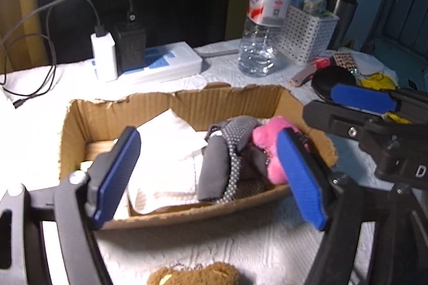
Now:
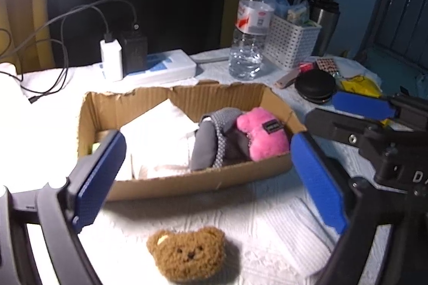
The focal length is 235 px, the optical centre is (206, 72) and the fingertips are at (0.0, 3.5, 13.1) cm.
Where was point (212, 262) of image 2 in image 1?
out of view
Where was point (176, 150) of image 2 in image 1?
[180, 173]
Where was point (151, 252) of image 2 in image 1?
out of view
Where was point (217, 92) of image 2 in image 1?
[227, 96]
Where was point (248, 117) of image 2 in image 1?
[266, 129]
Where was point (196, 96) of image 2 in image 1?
[203, 101]
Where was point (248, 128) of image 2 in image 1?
[267, 144]
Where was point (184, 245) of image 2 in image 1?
out of view
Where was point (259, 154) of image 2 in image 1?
[279, 175]
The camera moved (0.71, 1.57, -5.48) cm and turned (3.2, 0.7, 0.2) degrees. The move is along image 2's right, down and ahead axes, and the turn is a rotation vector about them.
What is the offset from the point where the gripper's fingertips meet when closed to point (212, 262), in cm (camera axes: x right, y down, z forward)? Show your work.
Same point in image 1: out of view, so can't triangulate
Depth ≈ 15.4 cm
Right of the camera ≈ 0.5 cm
Down from the camera ≈ 16.5 cm
From the fingertips = (right, down, depth) − fingertips = (0.5, 16.5, 15.4) − (0.0, 3.5, 13.1) = (0.5, 13.0, 2.3) cm
Is that point where the fingertips would close? no
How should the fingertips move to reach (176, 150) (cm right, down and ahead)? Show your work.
Same point in image 1: (180, 173)
Lens distortion: too large to triangulate
Depth ≈ 23.8 cm
Right of the camera ≈ -3.2 cm
Down from the camera ≈ 8.3 cm
From the fingertips = (right, down, depth) − fingertips = (-3.2, 8.3, 23.8) − (0.0, 3.5, 13.1) = (-3.2, 4.8, 10.7) cm
Is that point where the fingertips would close? no
